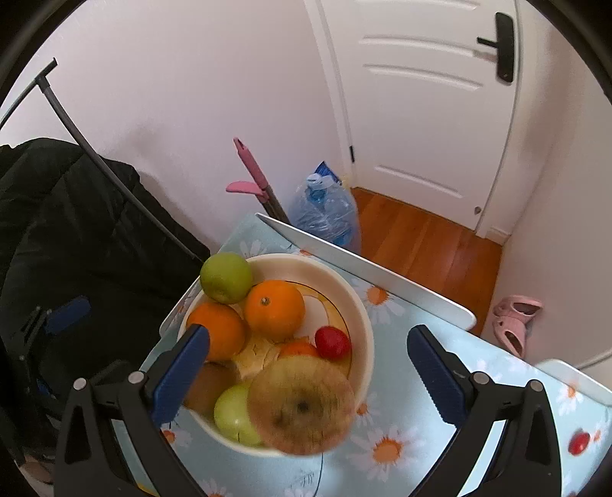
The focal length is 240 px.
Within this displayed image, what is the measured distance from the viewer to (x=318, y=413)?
11.5cm

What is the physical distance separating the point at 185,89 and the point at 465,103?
943 millimetres

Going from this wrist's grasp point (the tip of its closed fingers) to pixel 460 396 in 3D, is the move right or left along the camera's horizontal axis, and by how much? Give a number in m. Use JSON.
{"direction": "right", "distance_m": 0.050}

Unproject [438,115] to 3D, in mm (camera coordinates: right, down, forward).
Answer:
(527, -581, 699)

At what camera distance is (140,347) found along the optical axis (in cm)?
32.6

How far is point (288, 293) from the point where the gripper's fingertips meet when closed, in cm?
8.1

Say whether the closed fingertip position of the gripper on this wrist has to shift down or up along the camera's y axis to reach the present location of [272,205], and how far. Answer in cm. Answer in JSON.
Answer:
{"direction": "up", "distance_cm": 15.2}

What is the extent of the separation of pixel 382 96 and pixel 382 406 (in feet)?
3.490

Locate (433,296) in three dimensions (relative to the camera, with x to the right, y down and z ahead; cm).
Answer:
(11.0, 3.1, 18.0)

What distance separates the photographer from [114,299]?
0.315 meters

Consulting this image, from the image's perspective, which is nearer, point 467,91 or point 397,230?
point 467,91

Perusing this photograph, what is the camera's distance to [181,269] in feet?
1.708

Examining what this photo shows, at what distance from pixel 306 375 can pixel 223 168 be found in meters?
0.735

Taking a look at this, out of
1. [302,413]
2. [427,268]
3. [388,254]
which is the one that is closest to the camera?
[302,413]

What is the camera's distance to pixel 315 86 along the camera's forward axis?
82.5 cm

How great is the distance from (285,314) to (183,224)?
61.9 centimetres

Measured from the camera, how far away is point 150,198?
469 millimetres

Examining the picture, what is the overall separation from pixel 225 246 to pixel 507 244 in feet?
4.167

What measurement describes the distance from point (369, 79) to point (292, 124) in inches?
15.64

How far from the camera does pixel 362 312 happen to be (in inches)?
7.61

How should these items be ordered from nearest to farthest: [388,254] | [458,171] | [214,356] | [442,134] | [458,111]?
[214,356]
[458,111]
[442,134]
[458,171]
[388,254]

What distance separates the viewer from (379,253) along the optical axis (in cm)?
111.6

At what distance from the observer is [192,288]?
243 mm

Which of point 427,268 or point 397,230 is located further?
point 397,230

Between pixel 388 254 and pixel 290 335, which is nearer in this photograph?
pixel 290 335

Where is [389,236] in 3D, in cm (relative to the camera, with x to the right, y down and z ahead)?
(42.5, -12.3, 115.3)

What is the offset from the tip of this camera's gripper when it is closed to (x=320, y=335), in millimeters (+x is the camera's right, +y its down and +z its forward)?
(11, 28, 67)
